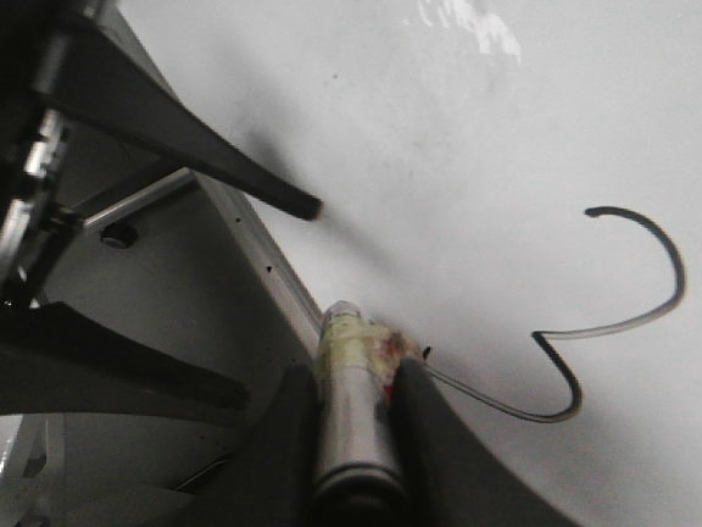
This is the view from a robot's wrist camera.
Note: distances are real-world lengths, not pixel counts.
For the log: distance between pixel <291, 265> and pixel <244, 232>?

The distance is about 1.4 inches.

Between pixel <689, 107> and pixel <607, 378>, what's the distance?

About 3.5 inches, straight-line.

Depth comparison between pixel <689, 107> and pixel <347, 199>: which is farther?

Pixel <347, 199> sits farther back.

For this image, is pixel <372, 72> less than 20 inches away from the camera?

Yes.

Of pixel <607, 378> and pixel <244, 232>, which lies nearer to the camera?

Should be pixel <607, 378>.

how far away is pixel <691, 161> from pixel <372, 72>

Best guess: 5.0 inches.

